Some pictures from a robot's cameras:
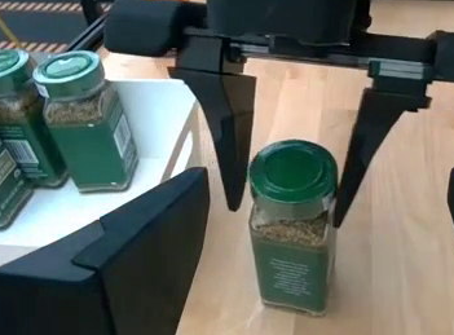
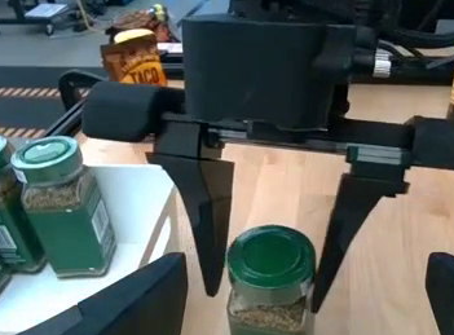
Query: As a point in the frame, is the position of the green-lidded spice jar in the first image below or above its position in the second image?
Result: above
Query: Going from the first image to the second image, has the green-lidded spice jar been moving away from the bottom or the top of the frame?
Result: the top
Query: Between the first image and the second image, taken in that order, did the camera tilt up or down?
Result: up
